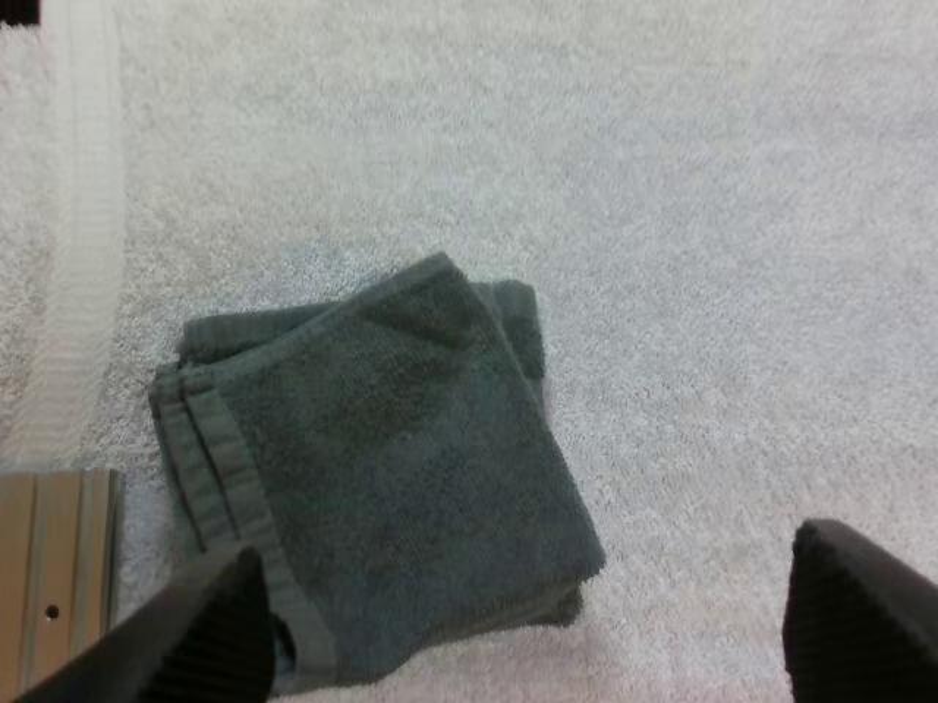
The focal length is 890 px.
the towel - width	144 mm
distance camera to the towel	356 mm
